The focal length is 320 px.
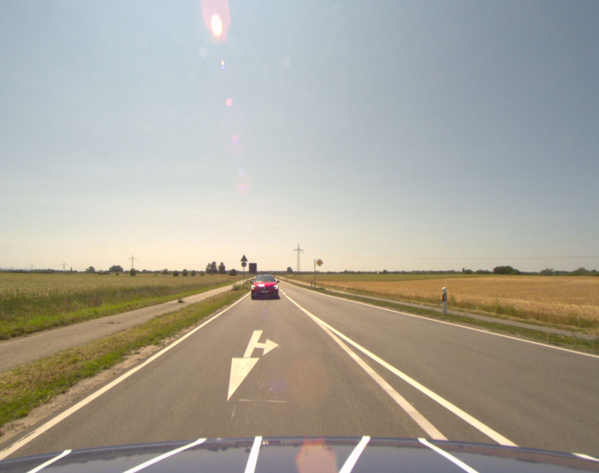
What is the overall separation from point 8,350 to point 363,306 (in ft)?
44.9

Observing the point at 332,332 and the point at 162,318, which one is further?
the point at 162,318

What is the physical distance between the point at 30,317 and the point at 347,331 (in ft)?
37.0

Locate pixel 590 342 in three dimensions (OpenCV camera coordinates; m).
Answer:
(9.67, 3.63, 11.70)

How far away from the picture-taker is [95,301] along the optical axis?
14.8 m

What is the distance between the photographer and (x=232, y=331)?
9026mm

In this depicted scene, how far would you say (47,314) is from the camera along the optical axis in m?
11.3

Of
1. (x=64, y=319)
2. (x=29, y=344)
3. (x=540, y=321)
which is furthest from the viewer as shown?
(x=540, y=321)

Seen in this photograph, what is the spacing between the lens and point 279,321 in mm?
10905

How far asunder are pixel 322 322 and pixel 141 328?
6.17 m

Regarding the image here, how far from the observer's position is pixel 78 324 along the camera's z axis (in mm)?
10606

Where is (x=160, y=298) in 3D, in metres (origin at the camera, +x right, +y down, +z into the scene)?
(-10.48, 4.60, 22.30)

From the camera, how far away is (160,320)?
1148cm

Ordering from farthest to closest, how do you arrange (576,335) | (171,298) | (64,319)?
(171,298)
(576,335)
(64,319)

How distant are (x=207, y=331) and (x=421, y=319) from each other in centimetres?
733

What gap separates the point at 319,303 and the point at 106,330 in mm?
11040

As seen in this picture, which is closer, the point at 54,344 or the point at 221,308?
the point at 54,344

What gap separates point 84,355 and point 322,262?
2874cm

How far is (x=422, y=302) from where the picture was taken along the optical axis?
2616cm

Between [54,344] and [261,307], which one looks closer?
[54,344]

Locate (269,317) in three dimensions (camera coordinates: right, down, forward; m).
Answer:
(-1.21, 3.13, 11.90)

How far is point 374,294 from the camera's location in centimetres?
3622

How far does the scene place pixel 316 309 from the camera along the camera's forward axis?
14927 millimetres
